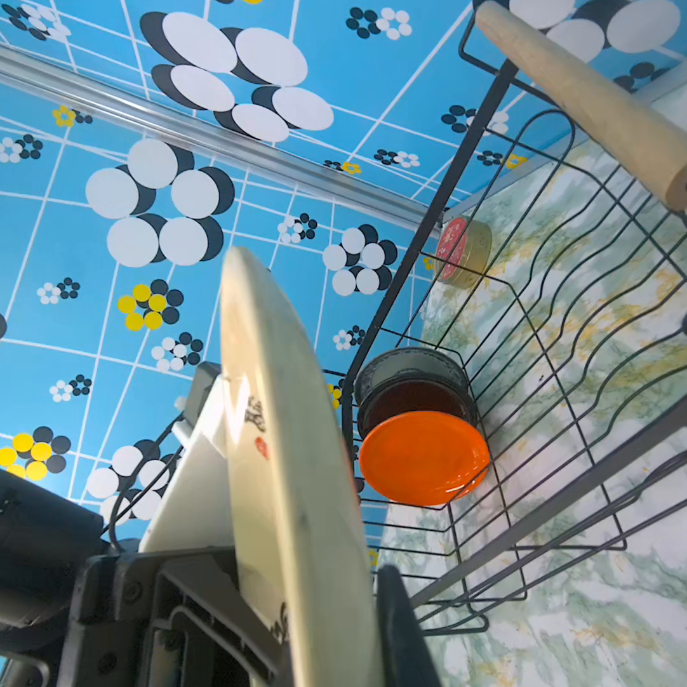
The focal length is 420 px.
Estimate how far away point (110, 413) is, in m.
0.701
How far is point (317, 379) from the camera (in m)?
0.092
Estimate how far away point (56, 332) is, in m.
0.678
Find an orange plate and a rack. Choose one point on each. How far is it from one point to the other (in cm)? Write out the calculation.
Orange plate: pixel (424, 452), depth: about 51.1 cm
Rack: pixel (640, 346), depth: about 35.8 cm
Gap across the image: about 19.3 cm
Depth gap = 51.1 - 35.8 = 15.3 cm
Distance = sqrt(gap across the image^2 + depth gap^2) = sqrt(19.3^2 + 15.3^2) = 24.6 cm
